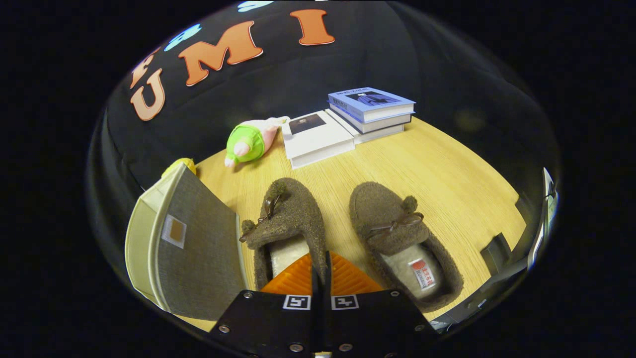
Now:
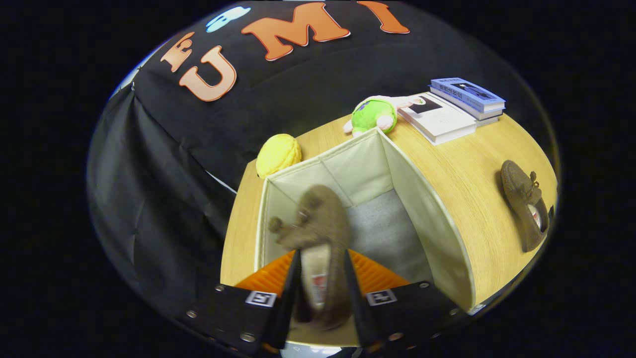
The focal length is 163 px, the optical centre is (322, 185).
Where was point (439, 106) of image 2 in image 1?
[323, 123]
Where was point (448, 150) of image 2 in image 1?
[305, 173]
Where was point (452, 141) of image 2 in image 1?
[318, 163]
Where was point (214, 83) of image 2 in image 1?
[150, 104]
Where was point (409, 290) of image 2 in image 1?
on the gripper
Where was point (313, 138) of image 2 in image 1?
[212, 161]
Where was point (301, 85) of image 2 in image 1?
[210, 109]
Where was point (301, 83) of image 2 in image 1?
[210, 107]
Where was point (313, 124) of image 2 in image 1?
[219, 146]
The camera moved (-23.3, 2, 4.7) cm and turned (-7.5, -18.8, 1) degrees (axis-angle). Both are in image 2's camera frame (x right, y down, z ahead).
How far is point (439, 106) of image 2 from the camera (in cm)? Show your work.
Match in image 1: (323, 123)
Lens distortion: too large to triangulate
Estimated depth ~ 35.9 cm
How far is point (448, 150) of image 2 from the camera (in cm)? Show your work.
Match in image 1: (305, 173)
Lens distortion: too large to triangulate
Estimated depth ~ 30.5 cm
